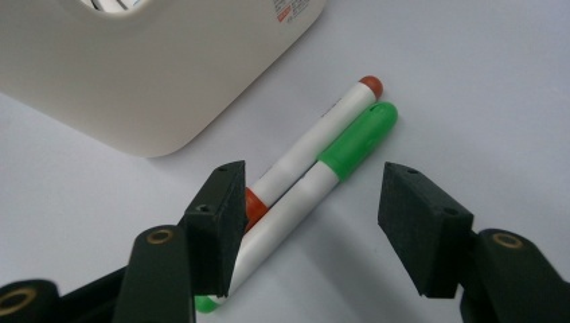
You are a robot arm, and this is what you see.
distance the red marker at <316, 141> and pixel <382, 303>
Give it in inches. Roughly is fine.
3
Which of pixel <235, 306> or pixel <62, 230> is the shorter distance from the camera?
pixel <235, 306>
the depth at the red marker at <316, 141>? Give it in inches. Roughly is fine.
6
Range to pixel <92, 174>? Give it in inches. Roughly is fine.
7
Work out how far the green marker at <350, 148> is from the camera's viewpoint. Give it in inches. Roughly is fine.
5
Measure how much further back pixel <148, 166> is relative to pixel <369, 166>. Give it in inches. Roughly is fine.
1
